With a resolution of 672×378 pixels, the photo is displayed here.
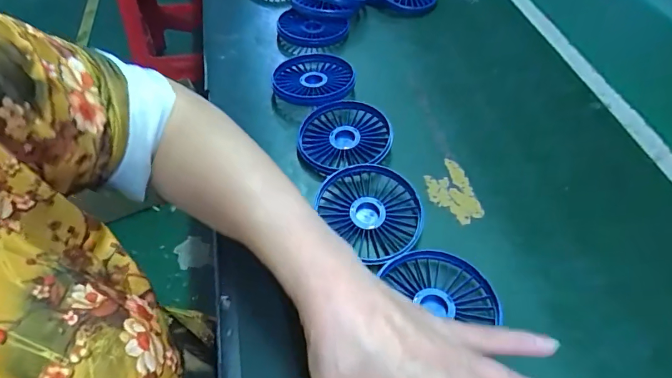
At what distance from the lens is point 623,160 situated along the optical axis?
16.12 inches

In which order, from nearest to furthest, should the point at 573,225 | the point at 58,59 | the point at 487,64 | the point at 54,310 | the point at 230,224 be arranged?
the point at 54,310, the point at 58,59, the point at 230,224, the point at 573,225, the point at 487,64

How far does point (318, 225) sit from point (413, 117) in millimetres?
228

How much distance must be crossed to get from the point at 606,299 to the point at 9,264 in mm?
371

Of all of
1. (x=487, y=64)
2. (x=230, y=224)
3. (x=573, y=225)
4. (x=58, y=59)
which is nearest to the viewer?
(x=58, y=59)

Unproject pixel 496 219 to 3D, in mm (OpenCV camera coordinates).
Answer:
(138, 26, 365)

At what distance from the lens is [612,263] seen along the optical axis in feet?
1.12

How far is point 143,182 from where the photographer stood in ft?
0.95

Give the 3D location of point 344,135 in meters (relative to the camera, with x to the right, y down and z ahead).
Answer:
(0.008, -0.052, 0.407)

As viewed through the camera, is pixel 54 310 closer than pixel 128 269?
Yes

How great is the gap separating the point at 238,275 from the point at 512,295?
8.02 inches

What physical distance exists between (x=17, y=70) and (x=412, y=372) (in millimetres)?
241

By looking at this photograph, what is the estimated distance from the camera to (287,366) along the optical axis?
0.917ft

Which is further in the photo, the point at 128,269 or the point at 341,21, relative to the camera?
the point at 341,21

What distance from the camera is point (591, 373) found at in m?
0.28

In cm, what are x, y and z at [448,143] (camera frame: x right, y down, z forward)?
(11.1, -4.5, 41.5)

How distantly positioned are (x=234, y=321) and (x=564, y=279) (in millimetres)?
252

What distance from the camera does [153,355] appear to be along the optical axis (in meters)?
0.20

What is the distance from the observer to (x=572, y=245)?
353 mm

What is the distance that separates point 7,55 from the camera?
19.7 centimetres

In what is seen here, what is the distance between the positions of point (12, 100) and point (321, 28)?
37.6 centimetres

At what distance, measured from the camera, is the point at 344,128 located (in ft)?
1.33

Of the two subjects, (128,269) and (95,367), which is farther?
(128,269)
